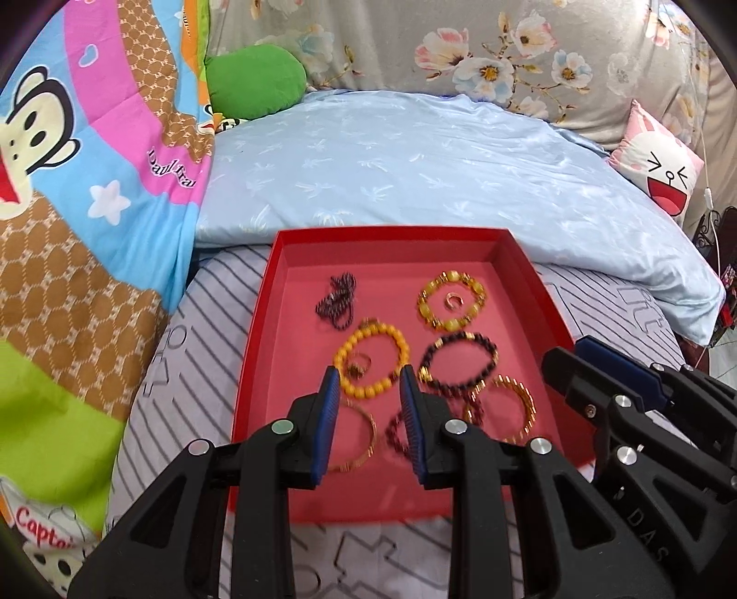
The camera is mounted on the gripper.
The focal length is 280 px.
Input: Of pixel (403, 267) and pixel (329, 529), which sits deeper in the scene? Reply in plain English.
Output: Between pixel (403, 267) and pixel (329, 529), the greater distance from the camera belongs to pixel (403, 267).
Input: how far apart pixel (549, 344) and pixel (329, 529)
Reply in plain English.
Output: Taking depth into account, pixel (549, 344) and pixel (329, 529) are 8.8 in apart.
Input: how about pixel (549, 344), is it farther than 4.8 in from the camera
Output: yes
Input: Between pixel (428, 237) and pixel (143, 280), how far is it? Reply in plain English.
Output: From pixel (143, 280) to pixel (428, 237) it is 12.5 in.
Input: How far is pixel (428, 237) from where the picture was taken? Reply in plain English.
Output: Looking through the camera, pixel (428, 237) is about 10.9 in away.
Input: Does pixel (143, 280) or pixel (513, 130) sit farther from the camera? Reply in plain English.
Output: Of the two, pixel (143, 280) and pixel (513, 130), the farther is pixel (513, 130).
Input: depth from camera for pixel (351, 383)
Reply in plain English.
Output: Pixel (351, 383) lies at roughly 8.3 in from the camera.
